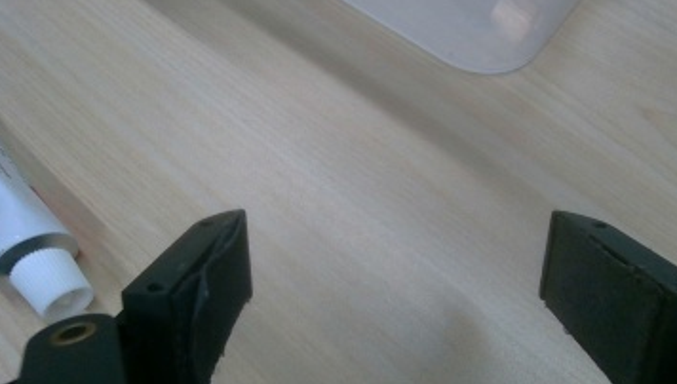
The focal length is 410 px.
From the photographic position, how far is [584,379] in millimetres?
119

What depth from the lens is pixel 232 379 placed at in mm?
119

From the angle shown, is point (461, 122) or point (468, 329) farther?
point (461, 122)

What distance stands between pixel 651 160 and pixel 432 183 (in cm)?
8.7

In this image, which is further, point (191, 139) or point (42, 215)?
point (191, 139)

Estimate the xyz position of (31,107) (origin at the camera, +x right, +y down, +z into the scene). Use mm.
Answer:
(-114, -31, 159)

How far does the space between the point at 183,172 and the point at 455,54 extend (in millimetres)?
118

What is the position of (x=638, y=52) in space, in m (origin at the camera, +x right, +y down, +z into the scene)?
(0.131, -0.061, 0.176)

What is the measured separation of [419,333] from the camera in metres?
0.12

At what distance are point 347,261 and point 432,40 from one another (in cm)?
10.3

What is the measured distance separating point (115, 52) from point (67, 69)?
19 mm

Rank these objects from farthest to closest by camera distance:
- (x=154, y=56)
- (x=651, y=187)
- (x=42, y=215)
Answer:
(x=154, y=56)
(x=651, y=187)
(x=42, y=215)

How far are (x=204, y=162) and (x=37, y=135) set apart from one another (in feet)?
0.20

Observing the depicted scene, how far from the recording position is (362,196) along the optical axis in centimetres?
14.4

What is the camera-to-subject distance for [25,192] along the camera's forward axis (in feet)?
0.42

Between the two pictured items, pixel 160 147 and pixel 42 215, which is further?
pixel 160 147

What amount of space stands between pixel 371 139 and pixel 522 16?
0.313ft

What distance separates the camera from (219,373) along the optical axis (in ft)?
0.39

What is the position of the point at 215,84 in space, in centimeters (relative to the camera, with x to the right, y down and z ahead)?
(-4.7, -4.2, 16.5)

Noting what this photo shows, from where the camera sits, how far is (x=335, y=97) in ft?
0.53

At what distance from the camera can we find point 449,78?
0.549ft

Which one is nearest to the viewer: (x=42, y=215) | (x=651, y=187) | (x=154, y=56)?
(x=42, y=215)

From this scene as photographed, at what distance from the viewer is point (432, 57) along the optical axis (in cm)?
17.2
